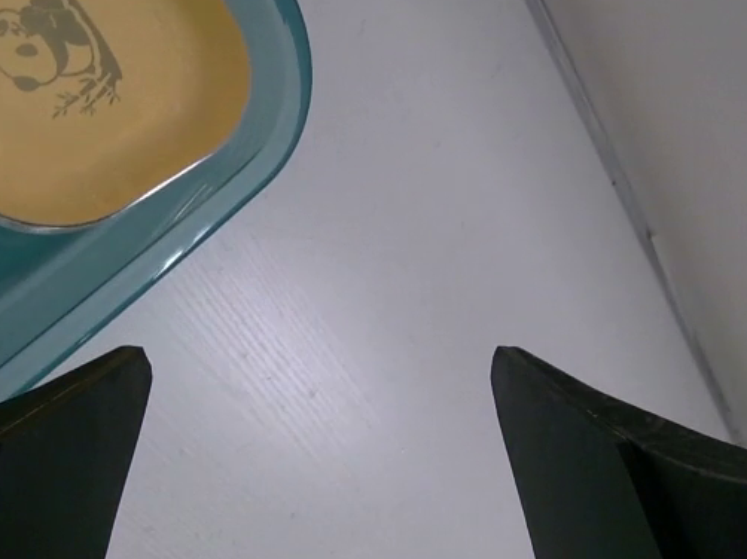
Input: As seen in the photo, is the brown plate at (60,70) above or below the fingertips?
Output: above
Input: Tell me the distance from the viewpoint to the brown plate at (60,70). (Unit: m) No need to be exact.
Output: 0.27 metres
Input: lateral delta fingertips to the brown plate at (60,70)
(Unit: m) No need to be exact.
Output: left: 0.12 metres
